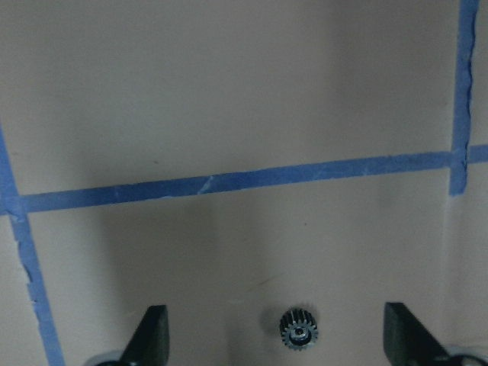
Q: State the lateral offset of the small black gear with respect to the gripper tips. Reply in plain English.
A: From here, 0.019 m right.
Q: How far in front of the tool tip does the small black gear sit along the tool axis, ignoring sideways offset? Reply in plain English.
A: 0.048 m along the approach axis.
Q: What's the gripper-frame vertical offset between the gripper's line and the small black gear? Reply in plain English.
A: The small black gear is 0.036 m down.
